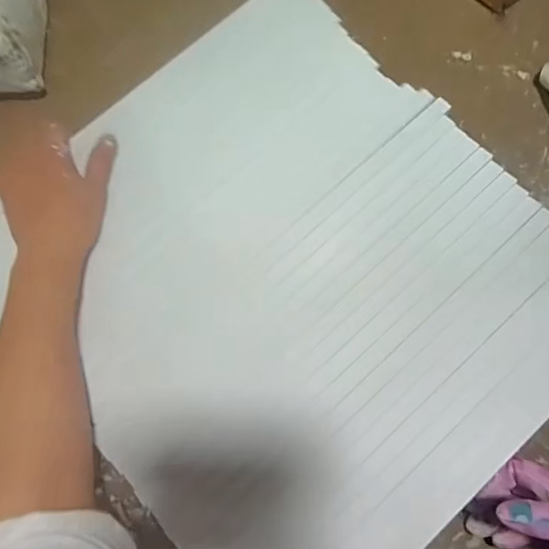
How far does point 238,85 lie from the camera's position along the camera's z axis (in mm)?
462

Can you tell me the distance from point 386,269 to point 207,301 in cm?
16.1

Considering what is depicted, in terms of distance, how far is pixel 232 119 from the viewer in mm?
455

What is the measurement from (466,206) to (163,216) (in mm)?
278

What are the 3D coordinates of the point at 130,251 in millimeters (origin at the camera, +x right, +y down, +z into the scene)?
(-125, -18, 415)

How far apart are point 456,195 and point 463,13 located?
239 mm

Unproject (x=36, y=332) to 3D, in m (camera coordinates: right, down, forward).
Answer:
(-0.171, 0.044, 0.340)

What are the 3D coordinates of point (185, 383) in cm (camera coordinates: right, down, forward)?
(-7.3, 9.3, 38.6)

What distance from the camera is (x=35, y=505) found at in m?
0.289

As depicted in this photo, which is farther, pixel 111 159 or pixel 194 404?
pixel 111 159

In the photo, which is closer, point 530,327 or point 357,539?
point 357,539

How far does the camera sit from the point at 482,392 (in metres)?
0.376

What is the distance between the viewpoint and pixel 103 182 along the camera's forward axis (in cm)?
42.3

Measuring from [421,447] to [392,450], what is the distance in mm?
25

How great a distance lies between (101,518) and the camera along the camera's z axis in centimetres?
29.7

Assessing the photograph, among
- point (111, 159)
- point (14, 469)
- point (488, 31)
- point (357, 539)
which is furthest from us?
point (488, 31)

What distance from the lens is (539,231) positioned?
0.410 metres

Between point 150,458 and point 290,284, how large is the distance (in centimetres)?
18.6

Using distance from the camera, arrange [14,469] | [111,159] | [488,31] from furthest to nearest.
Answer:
1. [488,31]
2. [111,159]
3. [14,469]

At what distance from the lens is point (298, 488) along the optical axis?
37.0 centimetres

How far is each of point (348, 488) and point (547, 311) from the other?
23.1cm

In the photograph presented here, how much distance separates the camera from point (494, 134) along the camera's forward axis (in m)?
0.486

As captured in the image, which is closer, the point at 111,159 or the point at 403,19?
the point at 111,159
